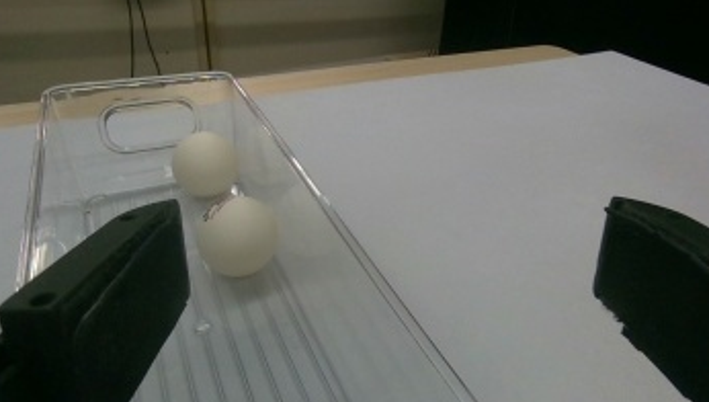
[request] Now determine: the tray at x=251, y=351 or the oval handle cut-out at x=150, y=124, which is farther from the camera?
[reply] the oval handle cut-out
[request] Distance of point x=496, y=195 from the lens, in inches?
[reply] 12.4 inches
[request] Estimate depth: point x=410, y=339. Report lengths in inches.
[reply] 8.4 inches
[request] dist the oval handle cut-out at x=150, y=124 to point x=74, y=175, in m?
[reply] 0.070 metres
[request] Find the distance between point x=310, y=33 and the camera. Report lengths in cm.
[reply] 158.1 centimetres
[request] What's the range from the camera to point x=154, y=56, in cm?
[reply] 136.2 centimetres
